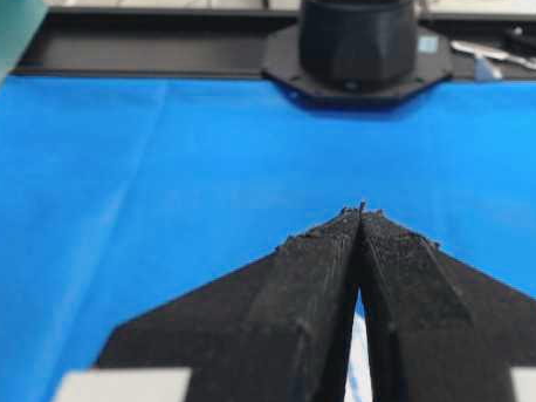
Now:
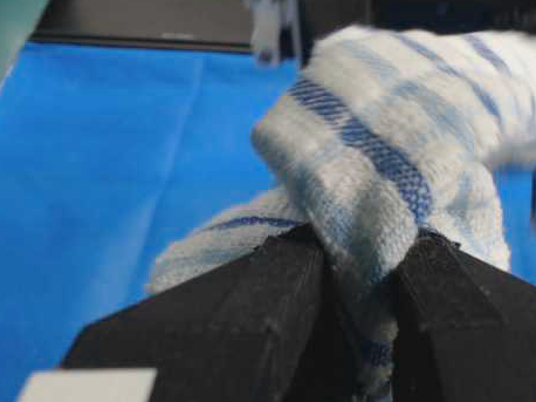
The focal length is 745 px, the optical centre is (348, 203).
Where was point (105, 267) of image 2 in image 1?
[84, 237]
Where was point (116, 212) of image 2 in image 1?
[92, 198]
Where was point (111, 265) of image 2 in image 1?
[89, 236]
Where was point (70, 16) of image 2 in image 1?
[45, 59]
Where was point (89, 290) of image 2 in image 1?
[70, 254]
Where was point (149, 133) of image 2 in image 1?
[120, 140]
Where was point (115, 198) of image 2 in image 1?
[91, 188]
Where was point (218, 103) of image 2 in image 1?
[181, 117]
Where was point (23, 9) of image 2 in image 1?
[5, 50]
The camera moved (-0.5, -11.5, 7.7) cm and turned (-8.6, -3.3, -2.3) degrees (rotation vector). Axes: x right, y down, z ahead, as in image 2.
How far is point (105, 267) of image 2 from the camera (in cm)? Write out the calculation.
Match in image 1: (84, 237)
Lens distortion: small
With the camera's turn undone = (84, 237) rotated by (8.6, 3.3, 2.3) degrees = (131, 116)
Parallax in y = 116 - 267 = -151 px
Pixels from centre = 116 - 203 = -87 px
Depth = (focal length * move down - pixels from centre * move ahead) / parallax = (745 * (-11.5) - (-87) * 7.7) / (-151) = (-8567.5 - (-669.9)) / (-151) = -7897.6 / (-151) = 52.3 cm
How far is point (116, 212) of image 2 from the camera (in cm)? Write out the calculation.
Match in image 1: (92, 198)
Lens distortion: small
With the camera's turn undone = (92, 198) rotated by (8.6, 3.3, 2.3) degrees = (139, 77)
Parallax in y = 77 - 212 = -135 px
Pixels from centre = 77 - 203 = -126 px
Depth = (focal length * move down - pixels from centre * move ahead) / parallax = (745 * (-11.5) - (-126) * 7.7) / (-135) = (-8567.5 - (-970.2)) / (-135) = -7597.3 / (-135) = 56.3 cm
